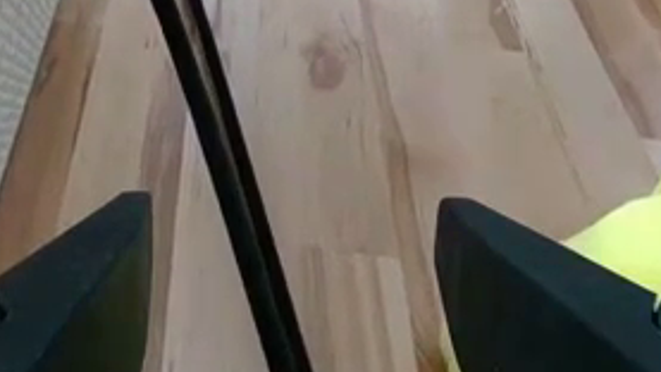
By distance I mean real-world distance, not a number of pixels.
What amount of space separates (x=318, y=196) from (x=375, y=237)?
0.092ft

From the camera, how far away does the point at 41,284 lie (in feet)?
0.245

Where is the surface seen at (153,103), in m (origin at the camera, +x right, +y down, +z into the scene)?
(-0.078, -0.036, 0.334)

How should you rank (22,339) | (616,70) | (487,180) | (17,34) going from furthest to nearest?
(616,70)
(487,180)
(17,34)
(22,339)

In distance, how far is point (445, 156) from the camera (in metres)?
0.359

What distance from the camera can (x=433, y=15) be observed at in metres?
0.434

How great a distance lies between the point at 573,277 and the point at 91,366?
50mm

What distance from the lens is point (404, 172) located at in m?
0.345

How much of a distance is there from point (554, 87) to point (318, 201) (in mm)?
165

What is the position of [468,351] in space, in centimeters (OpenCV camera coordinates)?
(1.6, 2.0, 9.9)

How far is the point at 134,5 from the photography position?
1.235ft

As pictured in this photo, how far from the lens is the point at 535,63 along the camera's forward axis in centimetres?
42.6

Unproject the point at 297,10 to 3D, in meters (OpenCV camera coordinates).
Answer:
(-0.018, -0.094, 0.408)

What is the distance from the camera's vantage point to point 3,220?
0.897 feet

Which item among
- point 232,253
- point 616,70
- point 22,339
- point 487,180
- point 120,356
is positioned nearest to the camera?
point 22,339

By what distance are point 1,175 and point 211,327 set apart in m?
0.096

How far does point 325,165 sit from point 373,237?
3.9cm

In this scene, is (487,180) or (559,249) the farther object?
(487,180)

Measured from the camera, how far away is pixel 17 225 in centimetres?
27.4

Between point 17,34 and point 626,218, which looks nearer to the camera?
point 17,34

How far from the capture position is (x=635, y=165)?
0.387m

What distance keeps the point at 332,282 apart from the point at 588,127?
0.175 meters

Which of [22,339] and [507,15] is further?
[507,15]
